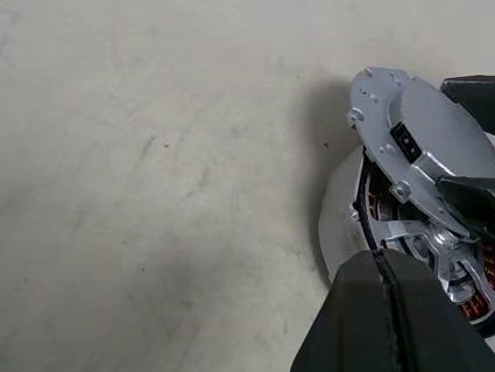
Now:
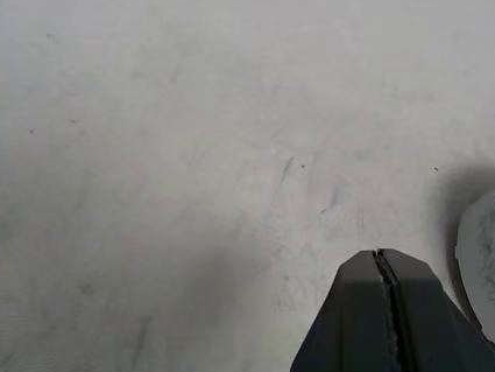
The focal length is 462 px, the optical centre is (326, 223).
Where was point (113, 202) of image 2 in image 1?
out of view
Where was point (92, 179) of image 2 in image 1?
out of view
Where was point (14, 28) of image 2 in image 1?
out of view
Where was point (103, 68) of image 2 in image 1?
out of view
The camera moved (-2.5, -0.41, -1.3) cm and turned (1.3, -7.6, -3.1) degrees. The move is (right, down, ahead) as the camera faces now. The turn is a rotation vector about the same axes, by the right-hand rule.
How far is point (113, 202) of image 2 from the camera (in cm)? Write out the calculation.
In image 1: out of view, so can't triangulate
Depth ~ 14.6 cm
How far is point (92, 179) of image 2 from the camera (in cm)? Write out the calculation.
In image 1: out of view, so can't triangulate
Depth ~ 14.6 cm
